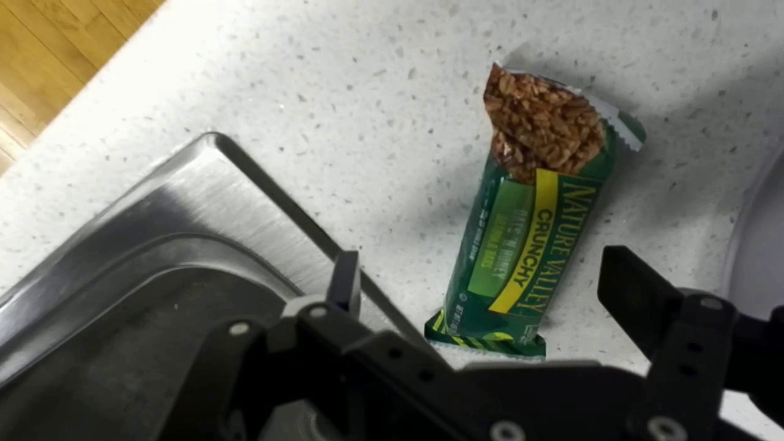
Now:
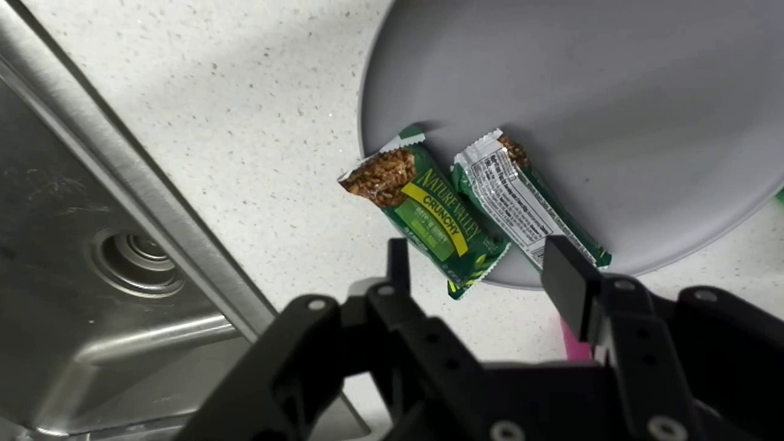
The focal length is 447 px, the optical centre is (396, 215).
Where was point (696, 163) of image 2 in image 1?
out of view
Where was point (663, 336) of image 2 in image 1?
on the gripper
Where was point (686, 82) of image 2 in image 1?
out of view
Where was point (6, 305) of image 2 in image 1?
out of view
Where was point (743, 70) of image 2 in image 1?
out of view
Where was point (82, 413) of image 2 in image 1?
out of view
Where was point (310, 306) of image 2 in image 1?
on the gripper
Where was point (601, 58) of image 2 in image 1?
out of view
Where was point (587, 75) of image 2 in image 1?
out of view
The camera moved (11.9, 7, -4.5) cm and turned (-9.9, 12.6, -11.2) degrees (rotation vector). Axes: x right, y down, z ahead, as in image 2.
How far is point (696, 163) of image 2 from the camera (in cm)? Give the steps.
Same point in image 1: out of view, so can't triangulate
Estimated depth ≈ 28.1 cm
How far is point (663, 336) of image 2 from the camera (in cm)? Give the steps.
Same point in image 1: it moves with the camera, so can't triangulate
Estimated depth ≈ 9.2 cm
